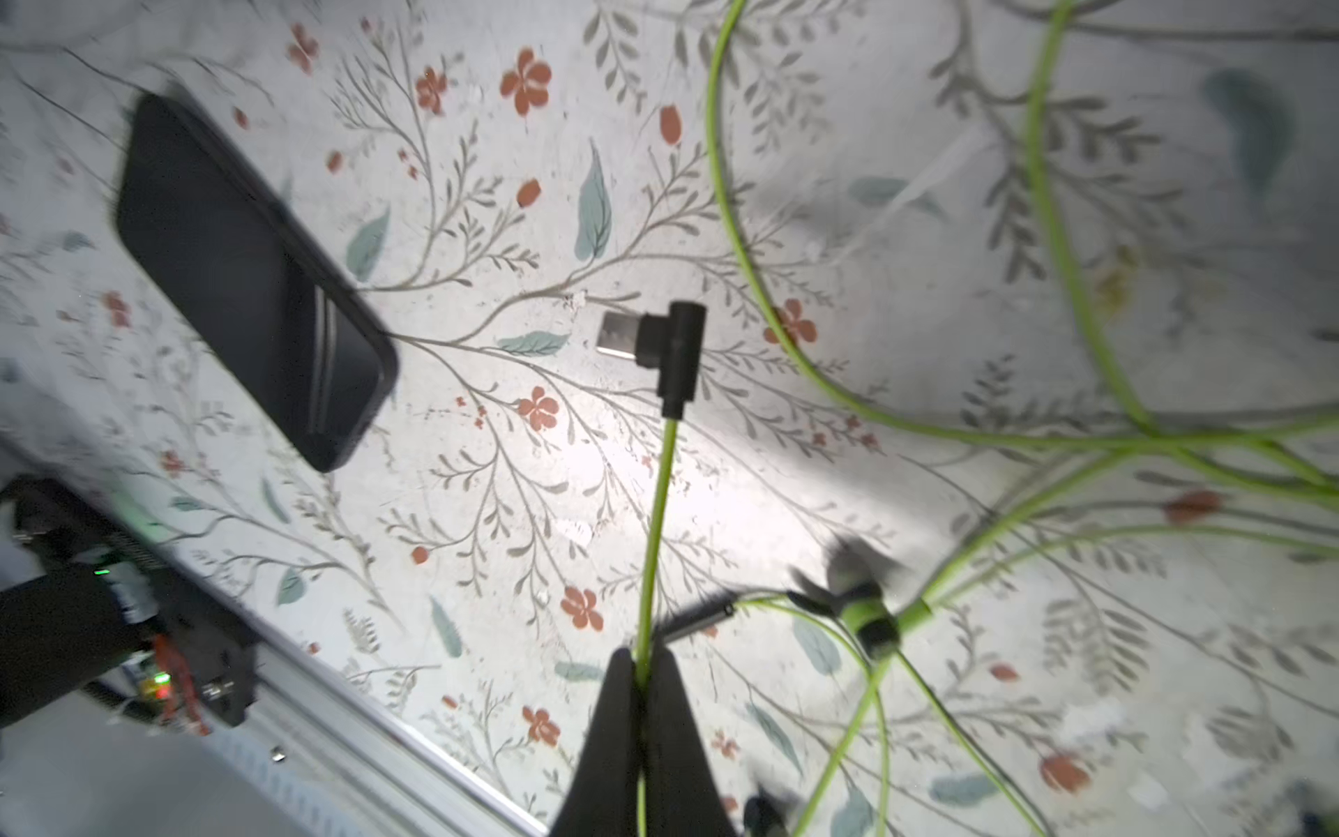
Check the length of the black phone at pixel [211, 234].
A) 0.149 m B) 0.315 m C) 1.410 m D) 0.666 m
A)
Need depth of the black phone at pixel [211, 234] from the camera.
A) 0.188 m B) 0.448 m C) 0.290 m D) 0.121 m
A)
